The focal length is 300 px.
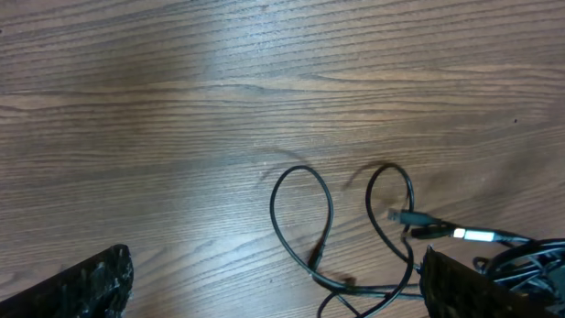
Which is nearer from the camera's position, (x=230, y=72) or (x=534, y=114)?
(x=230, y=72)

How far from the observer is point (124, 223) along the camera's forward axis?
288 mm

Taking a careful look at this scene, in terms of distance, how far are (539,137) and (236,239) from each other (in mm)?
402

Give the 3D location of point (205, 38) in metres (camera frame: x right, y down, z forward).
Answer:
(-0.066, -0.102, 0.253)

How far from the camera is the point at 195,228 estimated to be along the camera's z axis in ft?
1.010

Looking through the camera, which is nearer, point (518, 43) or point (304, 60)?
point (304, 60)

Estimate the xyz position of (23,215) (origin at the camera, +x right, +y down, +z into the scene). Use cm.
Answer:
(-23.3, 5.1, 26.4)

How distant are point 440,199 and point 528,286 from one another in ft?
0.431

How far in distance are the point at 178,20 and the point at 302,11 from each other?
0.107 metres

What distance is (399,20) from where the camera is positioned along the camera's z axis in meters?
0.287

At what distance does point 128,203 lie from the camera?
0.929 ft

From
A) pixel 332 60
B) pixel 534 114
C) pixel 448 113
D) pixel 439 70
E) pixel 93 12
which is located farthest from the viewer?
pixel 534 114

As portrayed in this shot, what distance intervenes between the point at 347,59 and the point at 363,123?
6.9 cm

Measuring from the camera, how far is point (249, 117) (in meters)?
0.284

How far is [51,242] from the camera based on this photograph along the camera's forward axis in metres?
0.278

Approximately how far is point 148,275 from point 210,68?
0.223 m

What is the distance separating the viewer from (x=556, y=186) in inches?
16.47

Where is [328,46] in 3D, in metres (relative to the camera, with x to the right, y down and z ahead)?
(0.043, -0.106, 0.279)

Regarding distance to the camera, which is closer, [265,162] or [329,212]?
[265,162]

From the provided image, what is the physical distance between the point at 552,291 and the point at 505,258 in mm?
41

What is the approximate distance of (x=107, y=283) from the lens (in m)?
0.082

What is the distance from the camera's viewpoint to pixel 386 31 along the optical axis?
0.945ft

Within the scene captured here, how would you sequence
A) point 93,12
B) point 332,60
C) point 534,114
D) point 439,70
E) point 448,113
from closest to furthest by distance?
point 93,12 < point 332,60 < point 439,70 < point 448,113 < point 534,114
